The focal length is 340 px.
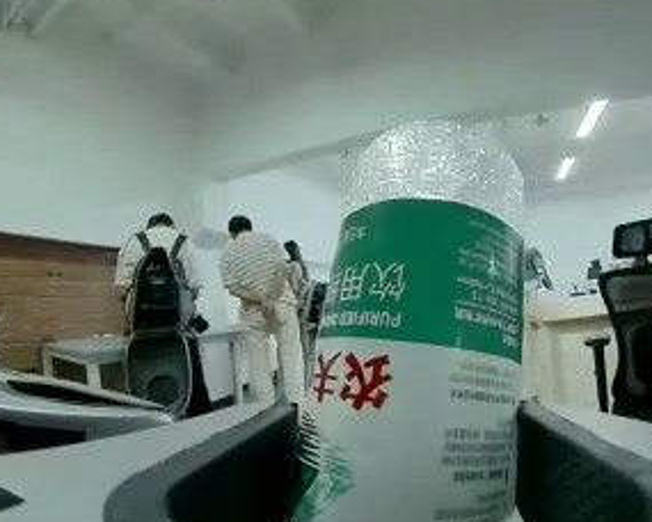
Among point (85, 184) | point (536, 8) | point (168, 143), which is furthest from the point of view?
point (168, 143)

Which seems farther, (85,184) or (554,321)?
(85,184)

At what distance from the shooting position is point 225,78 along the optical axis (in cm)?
335.7

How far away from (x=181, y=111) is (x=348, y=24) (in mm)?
1816

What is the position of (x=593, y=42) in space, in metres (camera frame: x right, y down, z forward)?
(1.857, -1.586, 1.718)

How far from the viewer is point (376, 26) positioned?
253.2 cm

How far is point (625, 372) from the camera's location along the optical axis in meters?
1.075

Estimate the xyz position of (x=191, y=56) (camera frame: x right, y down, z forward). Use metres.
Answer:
(-1.357, -1.899, 2.988)

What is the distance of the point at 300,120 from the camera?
2908 millimetres

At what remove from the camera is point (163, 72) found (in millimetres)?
3058

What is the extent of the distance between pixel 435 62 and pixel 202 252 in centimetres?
267.9

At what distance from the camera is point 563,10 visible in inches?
70.24

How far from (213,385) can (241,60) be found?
313.4 centimetres

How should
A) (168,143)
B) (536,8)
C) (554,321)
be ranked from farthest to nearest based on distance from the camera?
(168,143) → (536,8) → (554,321)

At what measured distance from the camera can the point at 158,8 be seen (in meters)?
2.335

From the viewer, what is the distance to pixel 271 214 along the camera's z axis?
431.6 cm

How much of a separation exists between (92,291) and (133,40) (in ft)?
7.008

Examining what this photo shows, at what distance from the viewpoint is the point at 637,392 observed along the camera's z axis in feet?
3.357

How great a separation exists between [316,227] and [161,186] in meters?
2.464

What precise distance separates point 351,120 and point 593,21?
6.752 ft

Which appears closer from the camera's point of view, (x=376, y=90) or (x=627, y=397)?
(x=627, y=397)

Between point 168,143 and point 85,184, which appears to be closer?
point 85,184

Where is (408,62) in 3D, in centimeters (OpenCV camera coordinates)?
(59.8, -156.1, 241.1)
